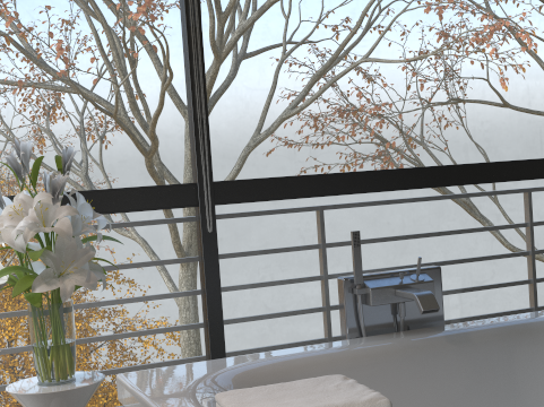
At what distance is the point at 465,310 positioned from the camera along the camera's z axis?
5818 millimetres

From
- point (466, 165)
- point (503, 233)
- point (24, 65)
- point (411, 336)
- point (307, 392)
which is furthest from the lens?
point (503, 233)

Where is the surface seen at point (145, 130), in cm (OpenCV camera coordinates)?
(-188, -110, 1540)

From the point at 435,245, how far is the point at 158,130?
5.61 feet

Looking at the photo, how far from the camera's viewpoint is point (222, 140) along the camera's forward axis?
5.58m

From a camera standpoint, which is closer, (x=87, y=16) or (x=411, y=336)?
(x=411, y=336)

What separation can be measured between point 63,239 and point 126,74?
12.3 m

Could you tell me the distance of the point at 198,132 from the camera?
392 centimetres

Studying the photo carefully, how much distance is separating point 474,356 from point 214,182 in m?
1.23

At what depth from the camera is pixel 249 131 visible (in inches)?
220

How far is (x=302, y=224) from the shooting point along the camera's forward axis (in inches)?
220

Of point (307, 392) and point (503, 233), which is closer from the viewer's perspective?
point (307, 392)

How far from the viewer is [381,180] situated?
13.8 feet

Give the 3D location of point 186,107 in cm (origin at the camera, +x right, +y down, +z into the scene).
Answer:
(-143, -161, 1724)

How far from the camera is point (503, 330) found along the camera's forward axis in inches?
139

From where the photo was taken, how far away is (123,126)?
15132 millimetres

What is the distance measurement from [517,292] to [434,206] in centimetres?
78

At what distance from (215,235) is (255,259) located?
1.55 m

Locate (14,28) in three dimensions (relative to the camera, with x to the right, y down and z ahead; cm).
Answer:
(-437, -299, 1781)

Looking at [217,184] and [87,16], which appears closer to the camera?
[217,184]

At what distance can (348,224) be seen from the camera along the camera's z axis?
5.63 m

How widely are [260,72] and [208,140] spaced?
68.1 inches

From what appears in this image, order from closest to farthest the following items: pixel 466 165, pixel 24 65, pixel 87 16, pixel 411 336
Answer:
pixel 411 336 → pixel 466 165 → pixel 24 65 → pixel 87 16
